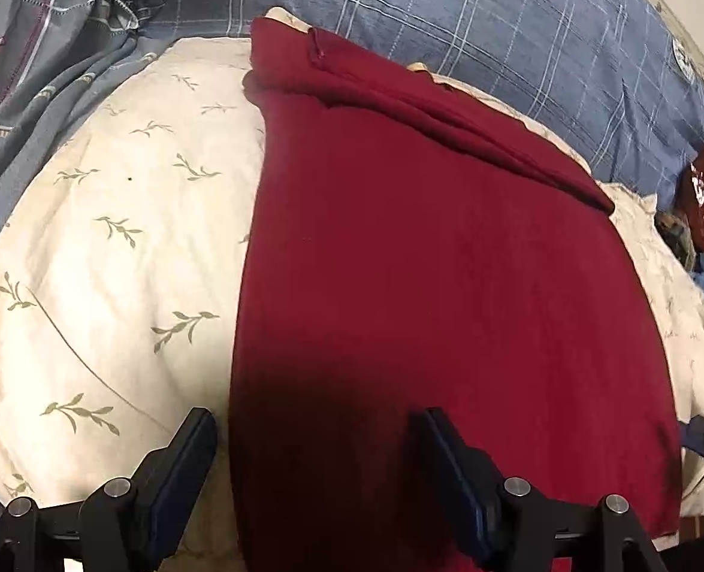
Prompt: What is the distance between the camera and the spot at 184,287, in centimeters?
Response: approx. 11.8 cm

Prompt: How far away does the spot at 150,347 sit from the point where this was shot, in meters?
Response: approx. 0.103 m

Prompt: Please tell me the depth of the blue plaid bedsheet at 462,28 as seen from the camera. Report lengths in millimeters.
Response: approx. 364 mm

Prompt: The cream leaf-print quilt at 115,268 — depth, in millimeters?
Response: approx. 111 mm

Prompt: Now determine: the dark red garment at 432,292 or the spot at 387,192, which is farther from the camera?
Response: the spot at 387,192

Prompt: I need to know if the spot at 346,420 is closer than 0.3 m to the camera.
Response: yes

